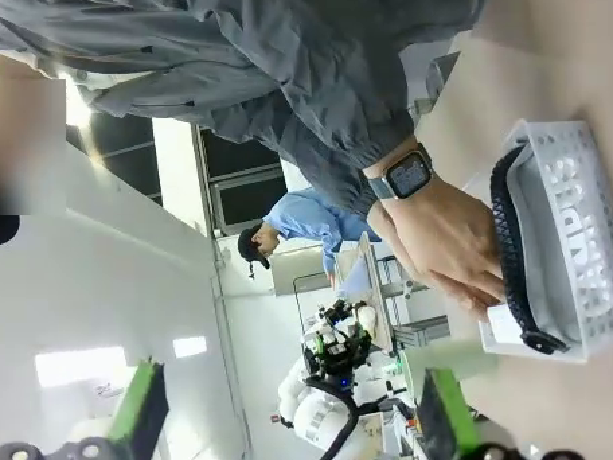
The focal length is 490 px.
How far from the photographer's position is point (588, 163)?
346 millimetres

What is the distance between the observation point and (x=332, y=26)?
1.270ft

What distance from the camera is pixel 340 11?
1.275ft

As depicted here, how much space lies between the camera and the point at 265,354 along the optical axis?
5.149 metres

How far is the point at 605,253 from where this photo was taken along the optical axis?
33.3 centimetres

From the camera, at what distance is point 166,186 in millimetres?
4860

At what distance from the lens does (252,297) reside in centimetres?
516.8

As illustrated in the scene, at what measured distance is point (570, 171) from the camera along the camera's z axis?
344 millimetres

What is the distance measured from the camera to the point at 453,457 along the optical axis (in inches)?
4.05
